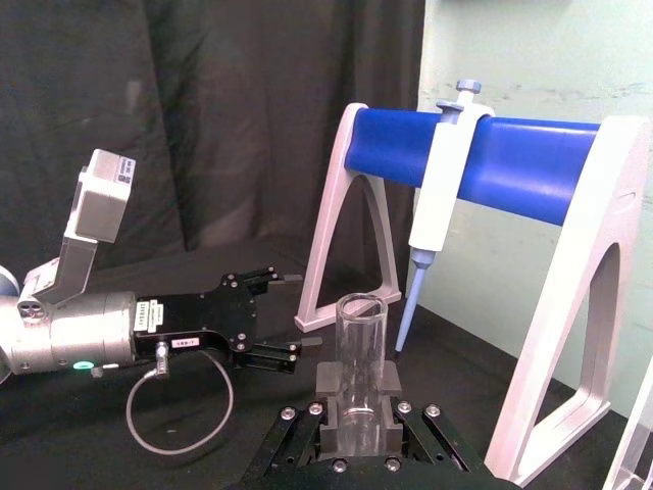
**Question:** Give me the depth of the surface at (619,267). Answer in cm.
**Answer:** about 29.3 cm

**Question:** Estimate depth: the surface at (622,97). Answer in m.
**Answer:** about 0.577 m

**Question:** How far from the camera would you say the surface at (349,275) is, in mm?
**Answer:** about 685 mm

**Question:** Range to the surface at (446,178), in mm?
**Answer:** about 325 mm

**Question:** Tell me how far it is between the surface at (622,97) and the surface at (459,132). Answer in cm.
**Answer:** about 43.4 cm

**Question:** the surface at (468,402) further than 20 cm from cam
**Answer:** yes

